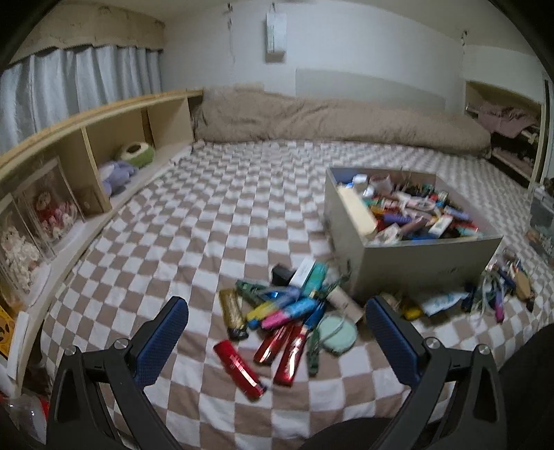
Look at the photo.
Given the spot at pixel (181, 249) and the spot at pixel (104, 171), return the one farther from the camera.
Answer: Looks like the spot at pixel (104, 171).
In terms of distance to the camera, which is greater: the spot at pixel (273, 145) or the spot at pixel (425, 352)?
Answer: My answer is the spot at pixel (273, 145).
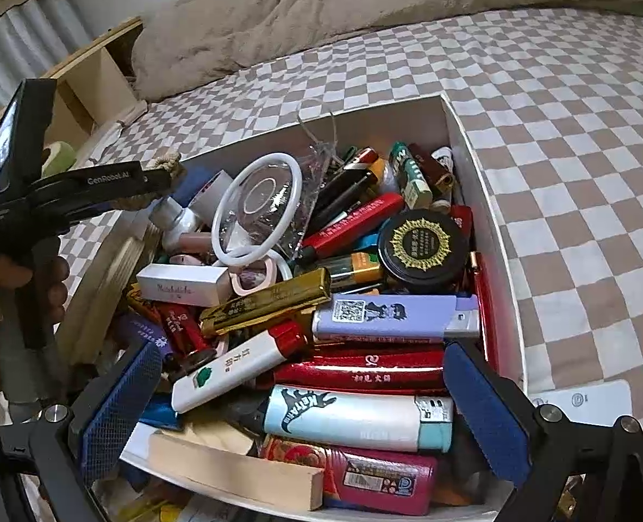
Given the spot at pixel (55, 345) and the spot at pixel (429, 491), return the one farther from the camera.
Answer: Looks like the spot at pixel (55, 345).
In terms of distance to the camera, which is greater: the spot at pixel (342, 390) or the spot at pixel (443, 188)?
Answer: My answer is the spot at pixel (443, 188).
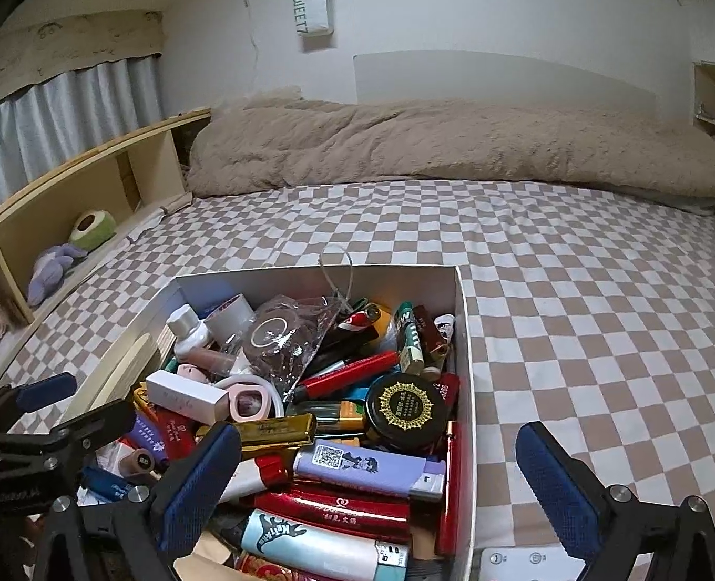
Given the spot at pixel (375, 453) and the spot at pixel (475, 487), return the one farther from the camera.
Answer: Looks like the spot at pixel (375, 453).
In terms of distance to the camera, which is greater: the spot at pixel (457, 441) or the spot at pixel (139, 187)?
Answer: My answer is the spot at pixel (139, 187).
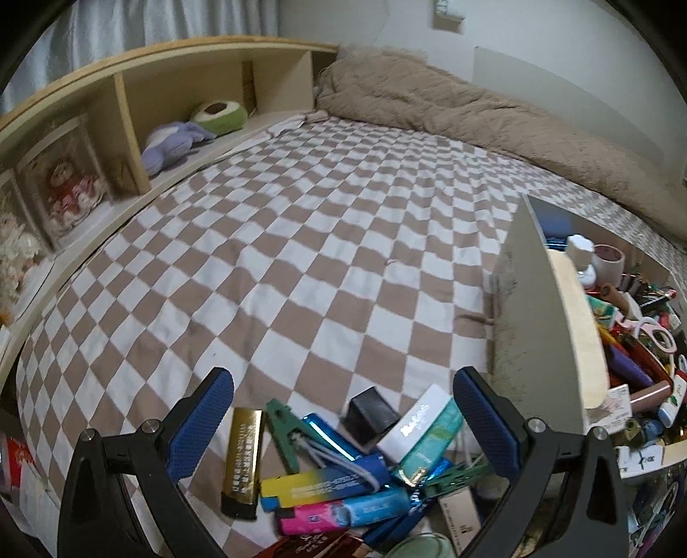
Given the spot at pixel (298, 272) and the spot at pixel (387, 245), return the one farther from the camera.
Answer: Looks like the spot at pixel (387, 245).
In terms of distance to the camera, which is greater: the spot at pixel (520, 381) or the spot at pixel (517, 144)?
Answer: My answer is the spot at pixel (517, 144).
